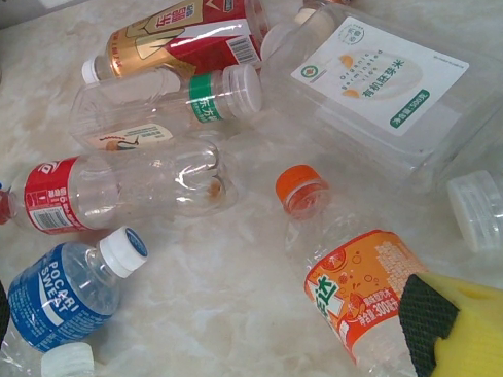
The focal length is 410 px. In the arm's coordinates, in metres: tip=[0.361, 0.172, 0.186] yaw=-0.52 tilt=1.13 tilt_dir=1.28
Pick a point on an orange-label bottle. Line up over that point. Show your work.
Orange-label bottle: at (357, 287)
Spot straight below the gripper: (343, 371)
Gap right in the image: about 0.023 m
Gap up in the image: about 0.029 m
Image right, in the arm's axes = (cos(yaw), sin(yaw)) = (cos(-0.52), sin(-0.52)) = (0.868, -0.497)
Image up, in the arm's axes = (-sin(yaw), cos(yaw)) = (0.497, 0.868)
Move = gap right * image right + gap up * image up = 0.023 * (0.868, -0.497) + 0.029 * (0.497, 0.868) = (0.034, 0.014) m
Goal = tip + move = (0.361, 0.172) + (0.034, 0.014) = (0.395, 0.186) m
Length of the move = sqrt(0.034^2 + 0.014^2) = 0.037 m
Already lined up (within 0.02 m)? 0.037 >= 0.02, so no
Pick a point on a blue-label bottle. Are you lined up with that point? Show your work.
Blue-label bottle: at (64, 302)
Spot straight below the gripper: (343, 371)
Gap right in the image: about -0.154 m
Gap up in the image: about 0.041 m
Image right, in the arm's axes = (cos(yaw), sin(yaw)) = (cos(-0.52), sin(-0.52)) = (0.868, -0.497)
Image up, in the arm's axes = (-sin(yaw), cos(yaw)) = (0.497, 0.868)
Move = gap right * image right + gap up * image up = -0.154 * (0.868, -0.497) + 0.041 * (0.497, 0.868) = (-0.113, 0.112) m
Goal = tip + move = (0.361, 0.172) + (-0.113, 0.112) = (0.248, 0.284) m
Length of the move = sqrt((-0.113)^2 + 0.112^2) = 0.159 m
Lined up (within 0.02 m)? 0.159 >= 0.02, so no
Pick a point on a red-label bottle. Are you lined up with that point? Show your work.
Red-label bottle: at (109, 189)
Spot straight below the gripper: (343, 371)
Gap right in the image: about -0.131 m
Gap up in the image: about 0.118 m
Image right, in the arm's axes = (cos(yaw), sin(yaw)) = (cos(-0.52), sin(-0.52)) = (0.868, -0.497)
Image up, in the arm's axes = (-sin(yaw), cos(yaw)) = (0.497, 0.868)
Move = gap right * image right + gap up * image up = -0.131 * (0.868, -0.497) + 0.118 * (0.497, 0.868) = (-0.055, 0.168) m
Goal = tip + move = (0.361, 0.172) + (-0.055, 0.168) = (0.306, 0.340) m
Length of the move = sqrt((-0.055)^2 + 0.168^2) = 0.177 m
Lined up (within 0.02 m)? 0.177 >= 0.02, so no
